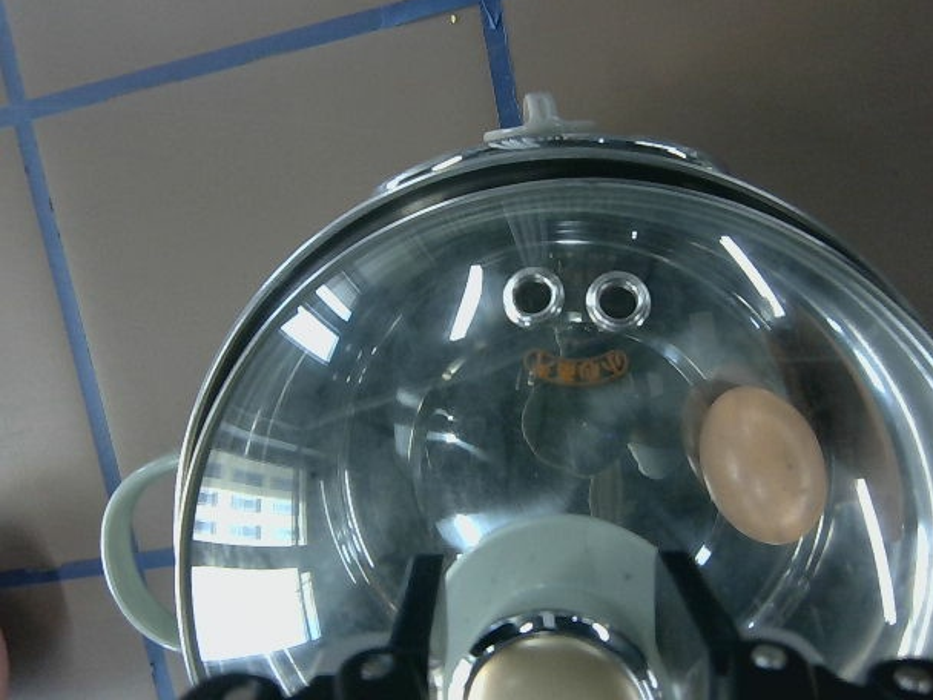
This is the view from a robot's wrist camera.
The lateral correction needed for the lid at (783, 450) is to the right.
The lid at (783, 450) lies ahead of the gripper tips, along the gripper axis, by 8.9 cm.
